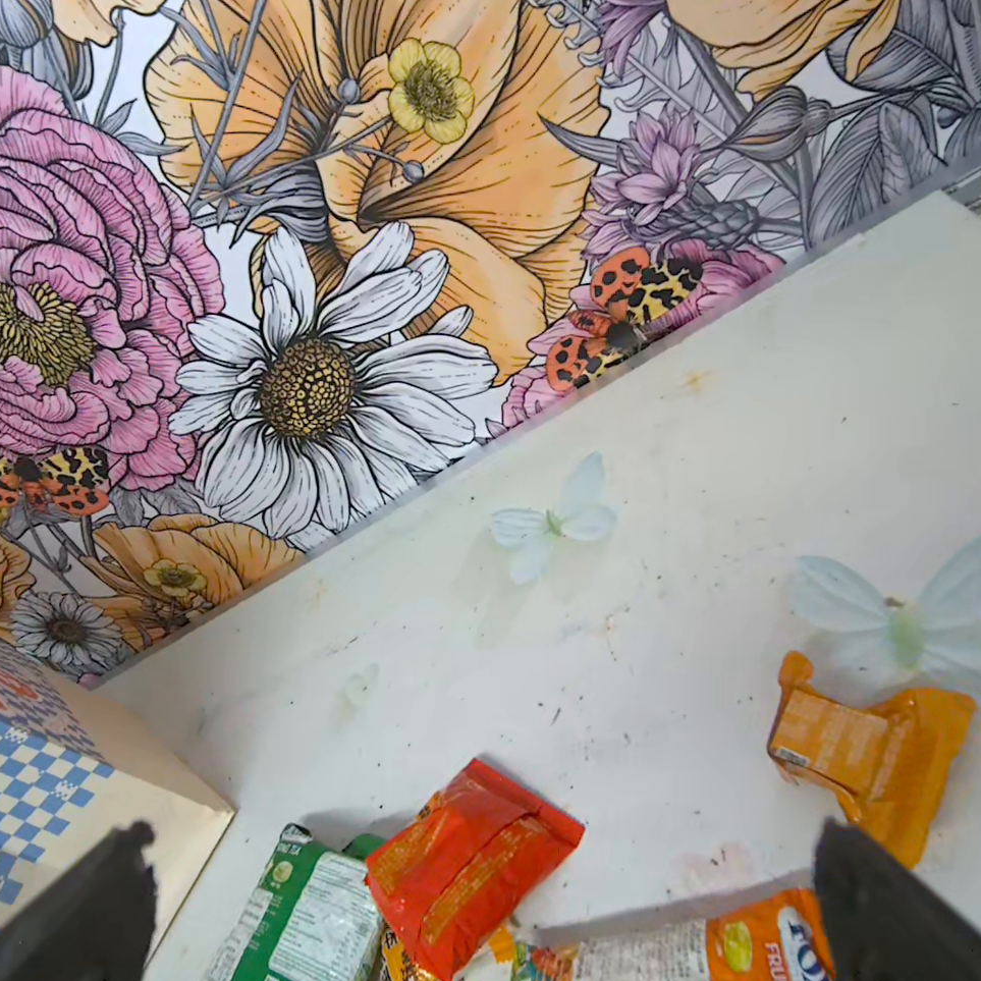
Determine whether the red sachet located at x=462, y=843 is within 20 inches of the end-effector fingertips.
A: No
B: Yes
B: Yes
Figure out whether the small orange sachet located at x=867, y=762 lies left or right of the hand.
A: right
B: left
A: right
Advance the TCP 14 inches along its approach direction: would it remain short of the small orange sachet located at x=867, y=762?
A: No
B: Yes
A: No
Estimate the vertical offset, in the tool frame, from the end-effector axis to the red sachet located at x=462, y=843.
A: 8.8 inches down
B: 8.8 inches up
A: 8.8 inches down
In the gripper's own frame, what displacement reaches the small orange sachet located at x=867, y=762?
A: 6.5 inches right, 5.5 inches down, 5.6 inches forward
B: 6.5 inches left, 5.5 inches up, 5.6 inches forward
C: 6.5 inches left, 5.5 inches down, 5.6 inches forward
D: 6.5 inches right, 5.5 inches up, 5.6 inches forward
A: 6.5 inches right, 5.5 inches down, 5.6 inches forward
